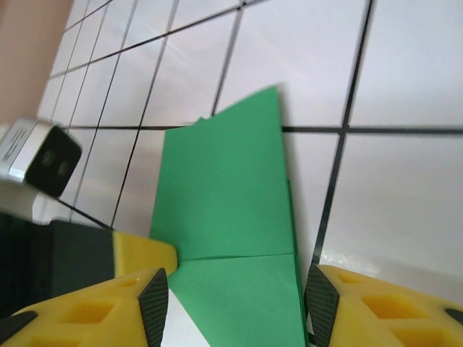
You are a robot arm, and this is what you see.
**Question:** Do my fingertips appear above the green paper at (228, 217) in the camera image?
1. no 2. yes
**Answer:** 1

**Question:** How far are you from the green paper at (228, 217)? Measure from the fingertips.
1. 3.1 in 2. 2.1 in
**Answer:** 1

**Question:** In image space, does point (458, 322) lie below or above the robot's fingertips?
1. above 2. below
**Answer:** 2

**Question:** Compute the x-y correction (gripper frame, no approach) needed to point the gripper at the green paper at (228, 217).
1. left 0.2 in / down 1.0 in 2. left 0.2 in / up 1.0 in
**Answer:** 1

